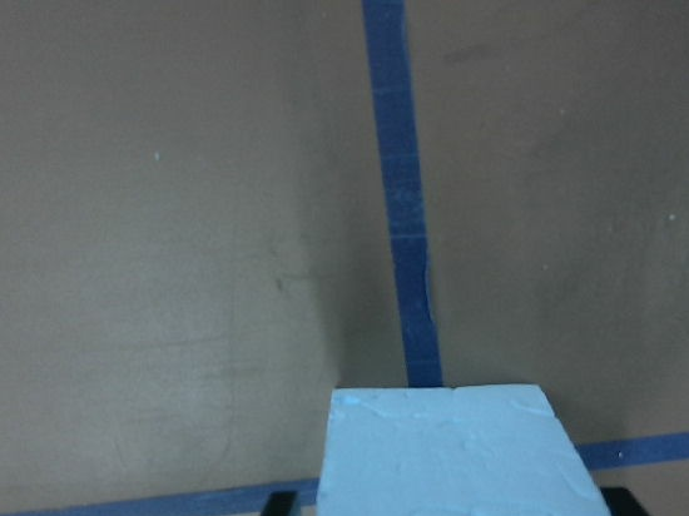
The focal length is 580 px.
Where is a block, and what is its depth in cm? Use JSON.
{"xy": [457, 495], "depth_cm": 12.1}
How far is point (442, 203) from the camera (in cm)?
15.0
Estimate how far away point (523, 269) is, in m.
0.157
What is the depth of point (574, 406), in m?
0.171
